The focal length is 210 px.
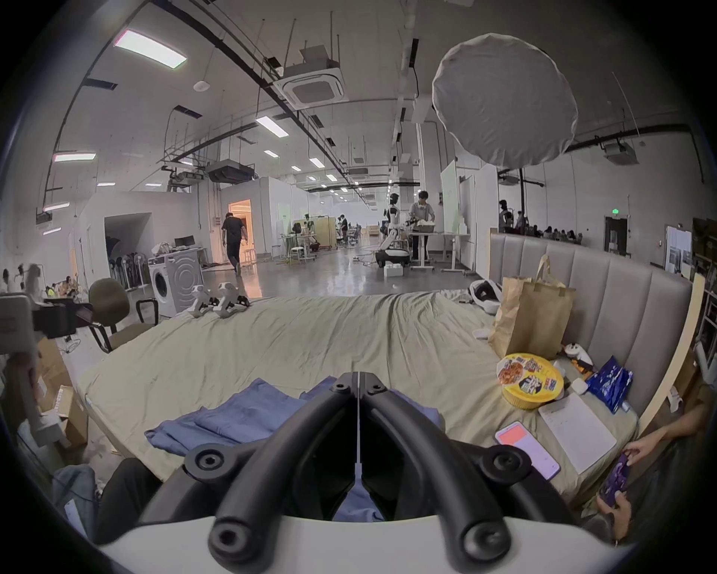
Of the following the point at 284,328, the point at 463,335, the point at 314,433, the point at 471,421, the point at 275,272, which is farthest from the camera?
the point at 275,272

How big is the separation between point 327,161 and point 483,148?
23.585 feet

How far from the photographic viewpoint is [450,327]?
29.96 inches

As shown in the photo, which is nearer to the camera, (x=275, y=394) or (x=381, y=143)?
(x=275, y=394)

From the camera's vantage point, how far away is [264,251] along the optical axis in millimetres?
6892

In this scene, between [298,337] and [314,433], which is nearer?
[314,433]

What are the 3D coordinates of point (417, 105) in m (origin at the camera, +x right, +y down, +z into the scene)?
(1.236, -3.808, 3.267)

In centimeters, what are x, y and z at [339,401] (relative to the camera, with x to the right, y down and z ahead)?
(-0.8, 4.7, 8.0)

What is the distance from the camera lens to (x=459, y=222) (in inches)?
139.40

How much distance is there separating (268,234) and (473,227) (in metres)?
6.228

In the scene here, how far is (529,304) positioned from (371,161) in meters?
7.749

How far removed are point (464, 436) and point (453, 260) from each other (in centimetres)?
388.0

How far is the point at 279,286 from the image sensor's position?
3621 mm

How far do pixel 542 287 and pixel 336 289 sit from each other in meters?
2.939

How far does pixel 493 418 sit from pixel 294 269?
16.368 feet

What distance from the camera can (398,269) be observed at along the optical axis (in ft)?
11.881

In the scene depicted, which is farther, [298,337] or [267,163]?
[267,163]

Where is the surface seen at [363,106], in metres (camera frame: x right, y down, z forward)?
(0.153, -5.660, 5.086)

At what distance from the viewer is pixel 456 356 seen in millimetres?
585

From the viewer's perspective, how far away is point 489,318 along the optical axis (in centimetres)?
78.4

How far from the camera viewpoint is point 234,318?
949mm

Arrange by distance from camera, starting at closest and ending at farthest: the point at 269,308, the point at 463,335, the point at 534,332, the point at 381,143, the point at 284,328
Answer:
the point at 534,332 < the point at 463,335 < the point at 284,328 < the point at 269,308 < the point at 381,143

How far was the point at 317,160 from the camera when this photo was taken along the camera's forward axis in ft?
21.763
